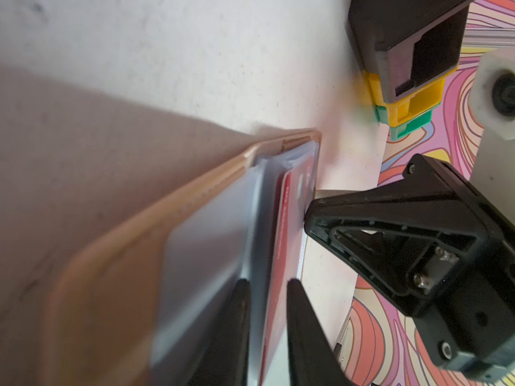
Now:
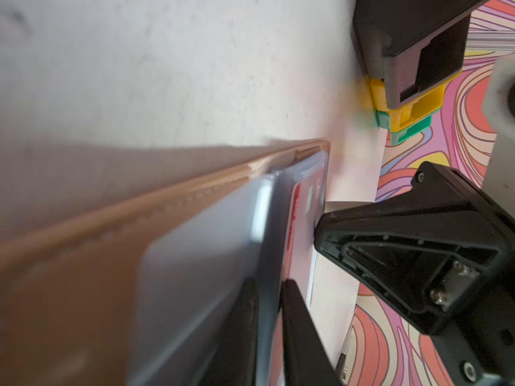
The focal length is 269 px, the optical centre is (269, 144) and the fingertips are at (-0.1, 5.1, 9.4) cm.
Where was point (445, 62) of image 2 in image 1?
[442, 58]
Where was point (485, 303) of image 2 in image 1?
[464, 287]
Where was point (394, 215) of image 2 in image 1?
[380, 202]
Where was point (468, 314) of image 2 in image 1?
[448, 298]
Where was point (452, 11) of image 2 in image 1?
[442, 8]
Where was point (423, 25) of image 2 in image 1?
[415, 21]
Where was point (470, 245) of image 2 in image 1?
[451, 231]
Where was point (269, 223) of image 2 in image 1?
[260, 207]
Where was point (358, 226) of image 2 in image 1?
[346, 211]
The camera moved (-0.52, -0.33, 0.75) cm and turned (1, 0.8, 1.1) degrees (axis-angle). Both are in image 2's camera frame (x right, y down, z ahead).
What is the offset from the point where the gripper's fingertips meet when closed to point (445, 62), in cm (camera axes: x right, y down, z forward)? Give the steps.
Match in image 1: (442, 58)
Lens distortion: small
With the camera's turn undone = (442, 58) rotated by (-1, -0.8, -1.1) degrees = (434, 61)
Parallax in x = 434 − 445 = -11 px
Pixels from centre = 434 − 269 = 165 px
Depth = (focal length × move right − pixels from centre × move ahead) / parallax = (269 × (-0.52) − 165 × 0.75) / (-11) = (-139.88 − 123.75) / (-11) = -263.63 / (-11) = 24.0 cm
Right of the camera ≈ 15.8 cm
Down from the camera ≈ -6.9 cm
Offset = (right, down, depth) − fingertips = (15.8, -6.9, 24.0) − (-0.1, 5.1, 9.4) = (15.9, -12.0, 14.6) cm
Between the fingers? no
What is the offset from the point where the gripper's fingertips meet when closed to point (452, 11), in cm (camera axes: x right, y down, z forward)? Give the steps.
Match in image 1: (442, 8)
Lens distortion: small
With the camera's turn undone = (442, 8) rotated by (-1, -0.8, -1.1) degrees = (433, 12)
Parallax in x = 433 − 452 = -19 px
Pixels from centre = 433 − 269 = 164 px
Depth = (focal length × move right − pixels from centre × move ahead) / parallax = (269 × (-0.52) − 164 × 0.75) / (-19) = (-139.88 − 123) / (-19) = -262.88 / (-19) = 13.8 cm
Right of the camera ≈ 9.4 cm
Down from the camera ≈ -6.4 cm
Offset = (right, down, depth) − fingertips = (9.4, -6.4, 13.8) − (-0.1, 5.1, 9.4) = (9.5, -11.5, 4.4) cm
Between the fingers? no
